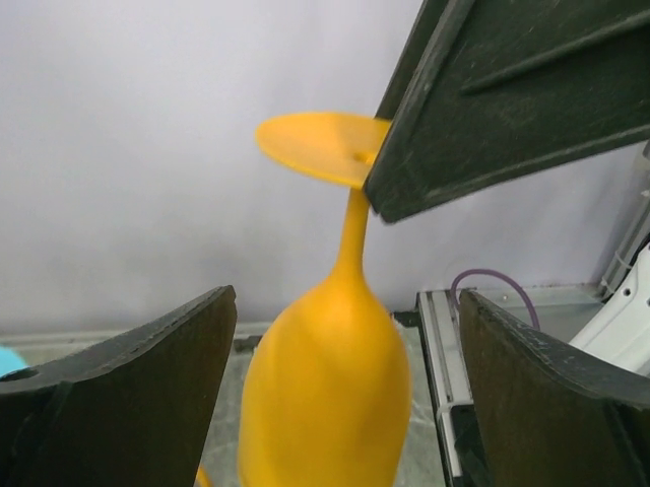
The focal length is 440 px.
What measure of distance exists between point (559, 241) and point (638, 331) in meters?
0.336

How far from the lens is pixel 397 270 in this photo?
644 mm

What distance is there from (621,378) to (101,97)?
0.518m

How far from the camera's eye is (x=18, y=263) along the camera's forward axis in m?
0.637

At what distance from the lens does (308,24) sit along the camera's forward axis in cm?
41.6

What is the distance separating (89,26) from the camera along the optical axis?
16.72 inches

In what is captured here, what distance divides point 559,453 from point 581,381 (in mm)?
12

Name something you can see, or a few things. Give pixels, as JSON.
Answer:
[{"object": "yellow wine glass", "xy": [325, 396]}]

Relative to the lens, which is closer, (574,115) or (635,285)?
(574,115)

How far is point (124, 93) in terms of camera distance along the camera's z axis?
468 mm

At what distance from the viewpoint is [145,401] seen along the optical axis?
0.303 ft

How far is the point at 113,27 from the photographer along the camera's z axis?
42.5cm

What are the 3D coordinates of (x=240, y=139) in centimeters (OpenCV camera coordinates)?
(-9.3, -11.6, 50.1)

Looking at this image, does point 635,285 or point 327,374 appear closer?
point 327,374

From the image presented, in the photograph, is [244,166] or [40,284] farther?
[40,284]

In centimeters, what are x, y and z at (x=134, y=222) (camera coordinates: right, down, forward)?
(-24.3, -2.7, 58.5)

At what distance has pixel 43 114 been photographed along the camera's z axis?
486 mm

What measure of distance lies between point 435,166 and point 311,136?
0.157 feet
